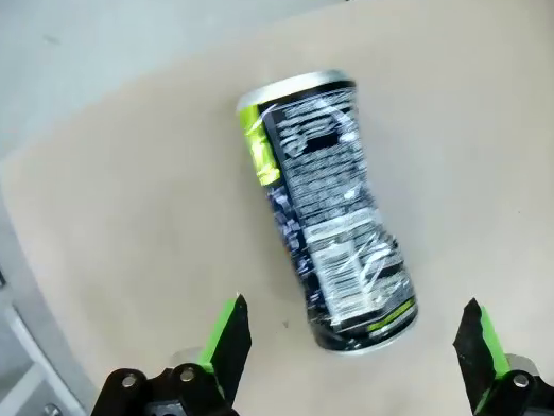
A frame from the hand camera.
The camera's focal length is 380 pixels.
The dented silver-grey drink can — how wide is it in reality in mm? Number only.
=> 39
Which is closer to the camera if you compare the tan table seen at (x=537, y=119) and the dented silver-grey drink can?
=> dented silver-grey drink can
How far is the dented silver-grey drink can seen at (x=328, y=213) away from the tan table in mm? Number only.
=> 144
